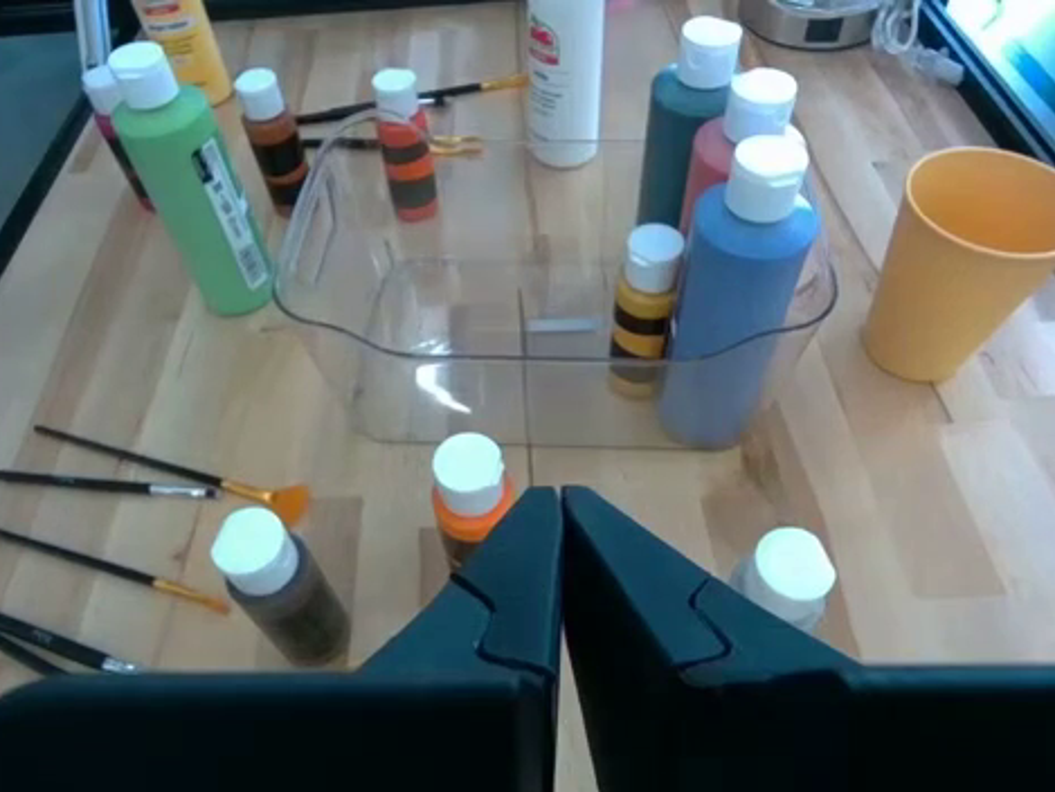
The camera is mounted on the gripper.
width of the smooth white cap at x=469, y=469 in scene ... 3 cm
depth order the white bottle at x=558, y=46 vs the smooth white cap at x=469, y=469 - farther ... the white bottle
